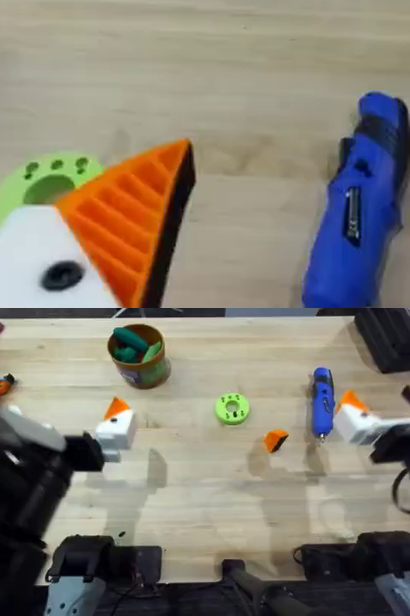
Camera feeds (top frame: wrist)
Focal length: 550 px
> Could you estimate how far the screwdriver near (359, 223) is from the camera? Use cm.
It's about 36.8 centimeters away.
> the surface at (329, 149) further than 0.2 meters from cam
yep
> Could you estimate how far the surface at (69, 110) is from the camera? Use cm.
Approximately 54.0 centimeters.
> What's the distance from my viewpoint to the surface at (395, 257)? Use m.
Roughly 0.394 meters from the viewpoint.
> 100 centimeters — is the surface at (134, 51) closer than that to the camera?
yep
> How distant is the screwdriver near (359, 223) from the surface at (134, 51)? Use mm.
Best guess: 316 millimeters.
